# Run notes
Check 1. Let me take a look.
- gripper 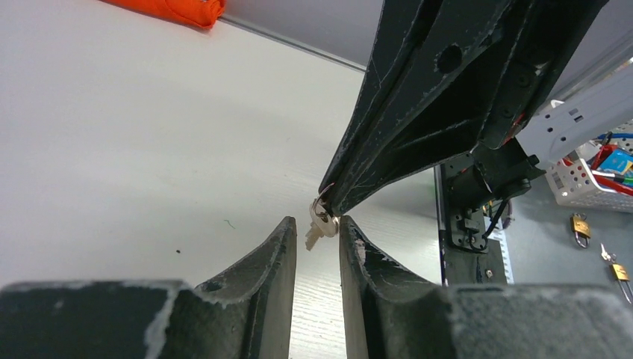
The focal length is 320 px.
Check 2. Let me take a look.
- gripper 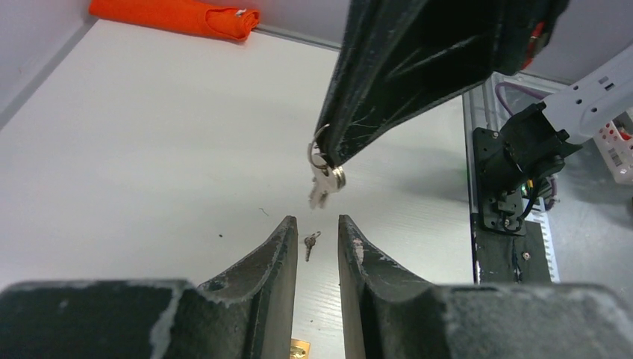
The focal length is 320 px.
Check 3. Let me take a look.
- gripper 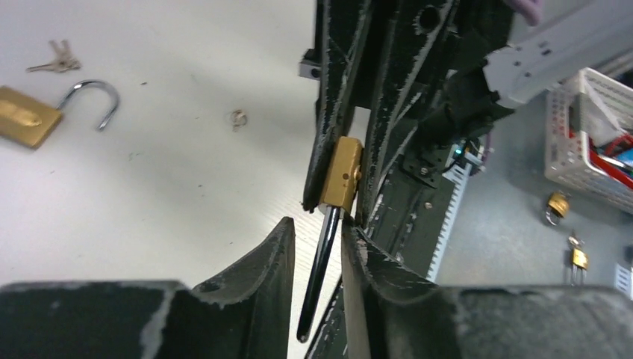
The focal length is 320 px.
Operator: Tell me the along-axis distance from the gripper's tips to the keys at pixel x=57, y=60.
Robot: In the gripper's forward direction, the gap from the tips to the keys at pixel x=57, y=60 measures 29.2 centimetres.
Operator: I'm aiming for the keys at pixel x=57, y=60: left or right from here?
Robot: To grasp the keys at pixel x=57, y=60, the jaws have to slide left.
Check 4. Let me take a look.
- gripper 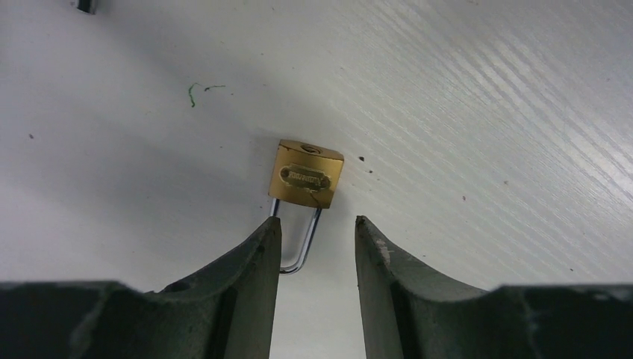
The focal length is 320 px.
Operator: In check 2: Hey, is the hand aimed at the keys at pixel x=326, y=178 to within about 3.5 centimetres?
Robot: yep
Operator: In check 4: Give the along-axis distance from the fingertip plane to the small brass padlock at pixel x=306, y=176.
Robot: Depth-wise, along the approach, the small brass padlock at pixel x=306, y=176 lies in front of the fingers by 1.3 centimetres.
